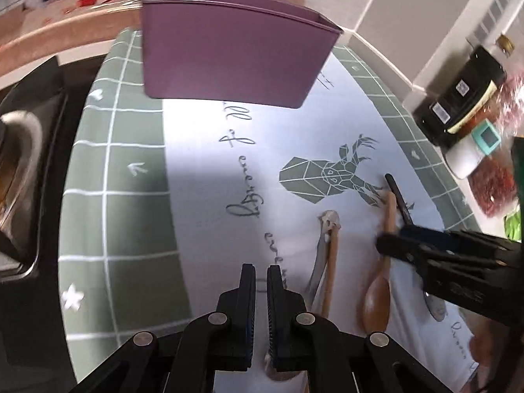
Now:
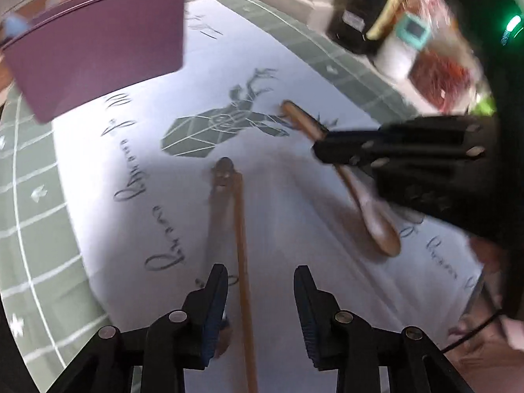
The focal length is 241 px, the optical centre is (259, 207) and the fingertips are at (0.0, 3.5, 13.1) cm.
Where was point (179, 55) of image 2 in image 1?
[303, 95]
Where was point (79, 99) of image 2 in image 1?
[197, 93]
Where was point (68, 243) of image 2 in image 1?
[164, 234]
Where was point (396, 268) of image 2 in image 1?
[426, 339]
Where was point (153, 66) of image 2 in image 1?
[277, 96]
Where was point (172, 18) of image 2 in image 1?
[312, 61]
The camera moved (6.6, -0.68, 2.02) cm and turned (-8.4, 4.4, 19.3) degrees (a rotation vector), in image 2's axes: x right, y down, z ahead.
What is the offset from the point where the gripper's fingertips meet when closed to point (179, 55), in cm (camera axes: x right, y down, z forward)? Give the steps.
Match in image 1: (303, 95)
Lens distortion: too large to triangulate
Depth ≈ 20.5 cm
Right of the camera ≈ -8.3 cm
Down from the camera ≈ -15.9 cm
Offset = (right, down, depth) − fingertips = (-8.3, -15.9, 20.5) − (0.0, 3.5, 13.1) = (-8.3, -19.4, 7.4) cm
Between the fingers? no
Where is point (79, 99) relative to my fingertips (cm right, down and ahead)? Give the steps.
Match in image 1: (197, 93)
Lens distortion: too large to triangulate
Depth ≈ 17.6 cm
Right of the camera ≈ -18.2 cm
Down from the camera ≈ -10.9 cm
Offset = (right, down, depth) − fingertips = (-18.2, -10.9, 17.6) − (0.0, 3.5, 13.1) = (-18.2, -14.4, 4.5) cm
Between the fingers? no
